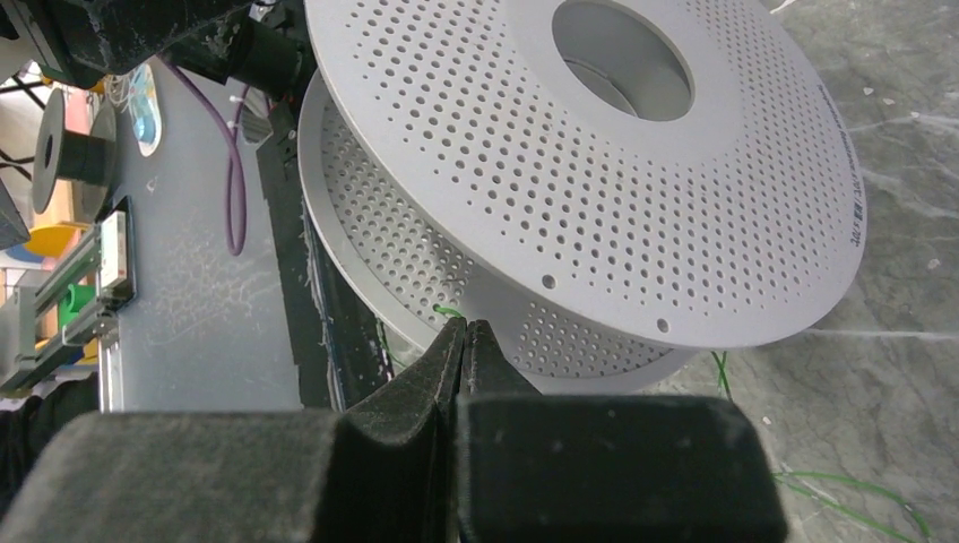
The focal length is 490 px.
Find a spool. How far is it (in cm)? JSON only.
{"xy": [75, 155], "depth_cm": 75.2}
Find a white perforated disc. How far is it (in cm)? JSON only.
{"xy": [607, 136], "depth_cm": 14.9}
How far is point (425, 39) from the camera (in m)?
0.140
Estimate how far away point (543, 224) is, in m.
0.125
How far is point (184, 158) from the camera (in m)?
0.652
